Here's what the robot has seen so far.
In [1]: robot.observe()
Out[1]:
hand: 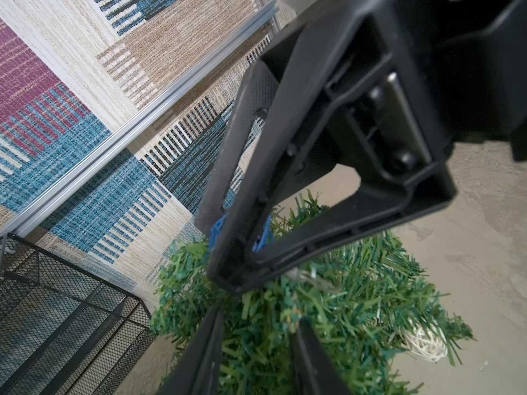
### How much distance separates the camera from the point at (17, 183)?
14.8 inches.

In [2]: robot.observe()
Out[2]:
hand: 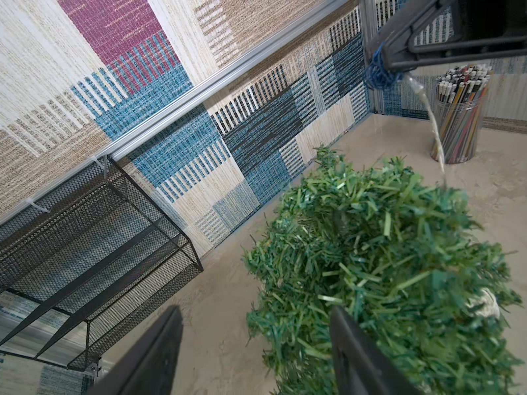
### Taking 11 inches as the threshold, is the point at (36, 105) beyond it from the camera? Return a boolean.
True

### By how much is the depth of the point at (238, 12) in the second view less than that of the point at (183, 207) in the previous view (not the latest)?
4.6 inches.

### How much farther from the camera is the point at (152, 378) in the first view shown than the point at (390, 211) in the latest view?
14.6 inches.

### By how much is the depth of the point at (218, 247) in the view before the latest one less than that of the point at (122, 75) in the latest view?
14.2 inches.

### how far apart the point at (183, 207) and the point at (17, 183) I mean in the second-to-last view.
12.7 inches.

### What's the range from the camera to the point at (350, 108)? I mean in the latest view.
32.1 inches.

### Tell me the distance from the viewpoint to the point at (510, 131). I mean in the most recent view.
21.5 inches.

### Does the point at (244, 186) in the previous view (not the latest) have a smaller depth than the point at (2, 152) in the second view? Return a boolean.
True

